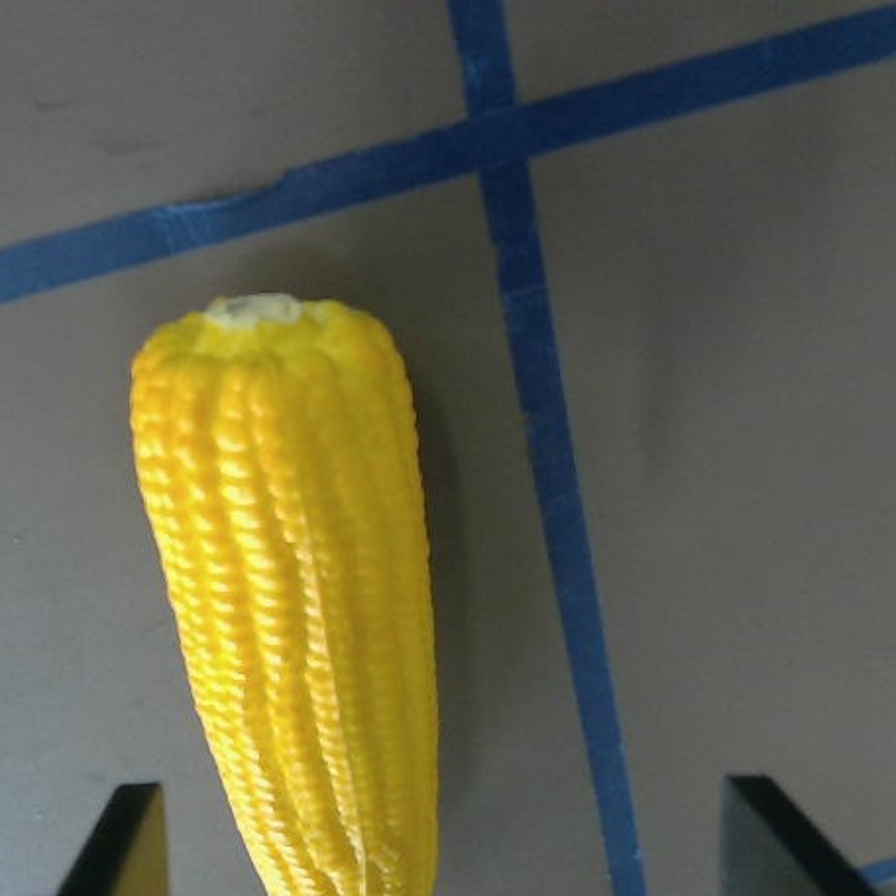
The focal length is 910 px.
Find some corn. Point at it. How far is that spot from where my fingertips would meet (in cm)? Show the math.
Where the fingertips would meet: pixel (435, 801), depth: about 16.0 cm
Corn: pixel (274, 423), depth: about 14.8 cm
Ahead = object depth - fingertip depth = 14.8 - 16.0 = -1.2 cm
Right of the fingertips: about -2.7 cm
Down from the fingertips: about -6.6 cm
Distance = sqrt(ahead^2 + right^2 + down^2) = sqrt((-1.2)^2 + (-2.7)^2 + (-6.6)^2) = 7.2 cm
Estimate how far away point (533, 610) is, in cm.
22.3
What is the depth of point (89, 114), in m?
0.17
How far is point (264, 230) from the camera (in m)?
0.18
